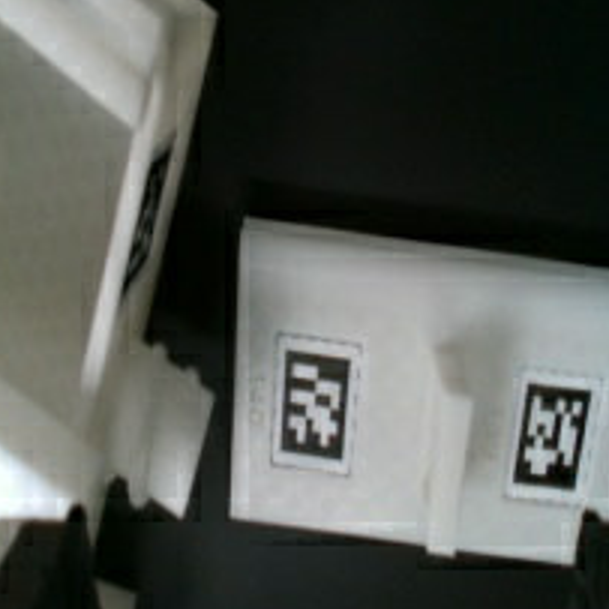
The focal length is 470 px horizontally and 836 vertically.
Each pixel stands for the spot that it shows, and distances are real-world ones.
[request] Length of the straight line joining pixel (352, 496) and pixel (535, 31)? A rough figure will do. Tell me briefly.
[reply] Looks like 10 cm.
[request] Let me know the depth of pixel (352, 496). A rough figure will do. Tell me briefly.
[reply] About 15 cm.
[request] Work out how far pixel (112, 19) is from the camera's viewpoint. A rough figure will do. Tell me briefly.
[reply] Looks like 9 cm.
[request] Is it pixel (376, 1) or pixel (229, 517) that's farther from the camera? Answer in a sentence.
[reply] Pixel (229, 517) is more distant.
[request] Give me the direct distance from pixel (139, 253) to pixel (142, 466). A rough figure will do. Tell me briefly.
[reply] roughly 3 cm
